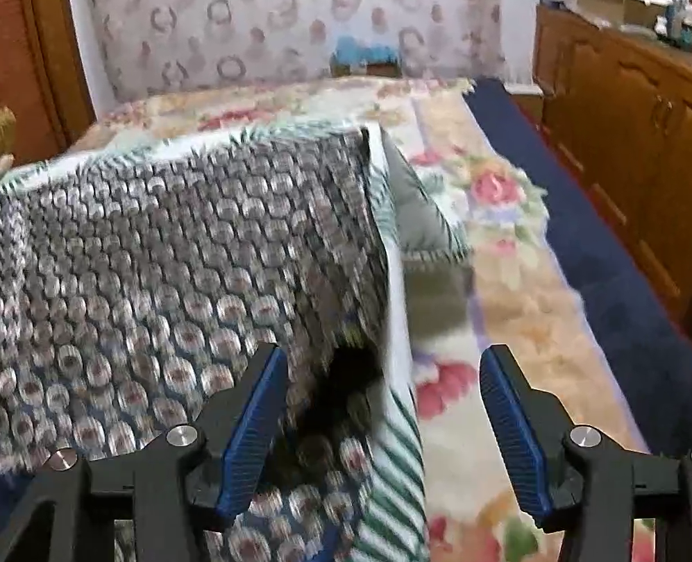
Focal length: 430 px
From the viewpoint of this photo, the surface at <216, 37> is 1.95 m away.
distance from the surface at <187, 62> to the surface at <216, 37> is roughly 0.22 m
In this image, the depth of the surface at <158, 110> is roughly 1.51 m.
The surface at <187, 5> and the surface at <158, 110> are 0.83 m apart.
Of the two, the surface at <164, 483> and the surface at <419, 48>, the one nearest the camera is the surface at <164, 483>.
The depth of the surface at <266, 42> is 1.97 m.
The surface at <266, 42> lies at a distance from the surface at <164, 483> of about 2.29 m.
